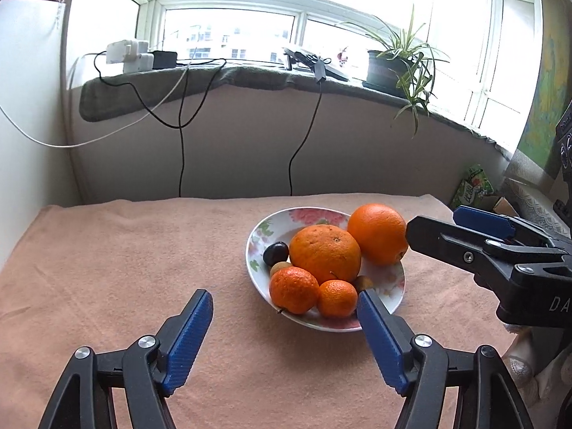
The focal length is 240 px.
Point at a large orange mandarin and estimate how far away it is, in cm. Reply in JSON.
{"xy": [325, 250], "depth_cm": 21.9}
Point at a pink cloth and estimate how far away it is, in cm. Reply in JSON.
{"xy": [277, 398], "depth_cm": 15.7}
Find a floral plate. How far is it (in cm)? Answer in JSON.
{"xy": [282, 225], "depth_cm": 29.6}
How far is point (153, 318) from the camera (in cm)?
19.5
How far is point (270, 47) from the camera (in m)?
0.98
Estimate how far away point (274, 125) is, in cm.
44.8
